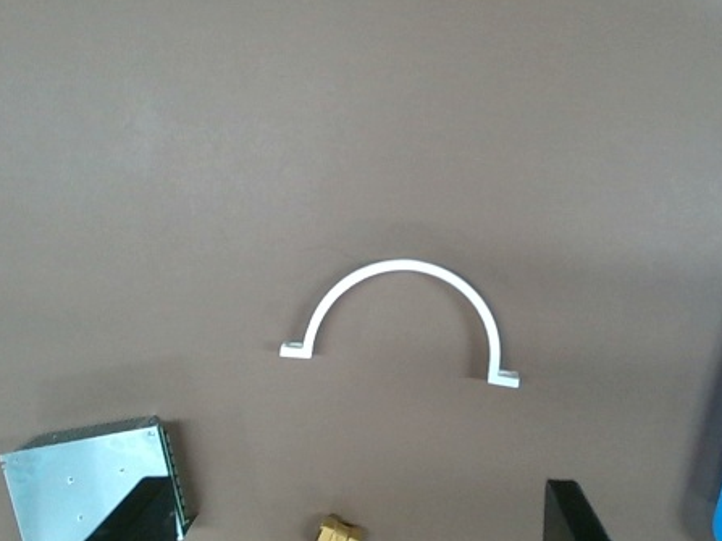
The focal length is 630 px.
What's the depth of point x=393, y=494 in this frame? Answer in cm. 54.6 centimeters
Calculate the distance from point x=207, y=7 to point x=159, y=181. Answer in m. 0.146 meters
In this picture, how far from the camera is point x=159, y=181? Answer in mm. 526 millimeters
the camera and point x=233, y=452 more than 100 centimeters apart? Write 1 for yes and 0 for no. 0
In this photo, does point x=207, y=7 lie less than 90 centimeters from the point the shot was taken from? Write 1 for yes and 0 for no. 1
